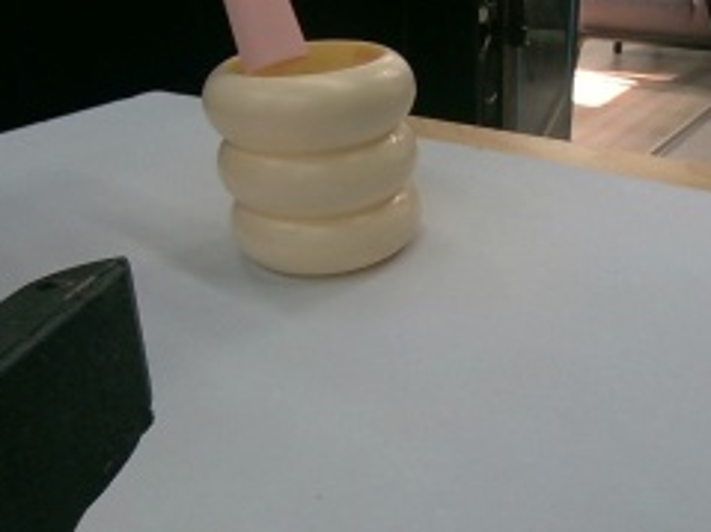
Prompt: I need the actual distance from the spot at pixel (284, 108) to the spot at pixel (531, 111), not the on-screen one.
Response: roughly 164.0 cm

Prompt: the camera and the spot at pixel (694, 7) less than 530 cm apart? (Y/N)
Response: Y

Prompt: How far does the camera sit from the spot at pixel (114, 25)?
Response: Estimated at 98.0 cm.

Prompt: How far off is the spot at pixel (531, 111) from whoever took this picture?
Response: 179.6 cm.

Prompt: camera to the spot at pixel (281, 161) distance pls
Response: 30.2 cm, roughly.

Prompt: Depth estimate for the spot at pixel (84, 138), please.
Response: Its depth is about 57.7 cm.

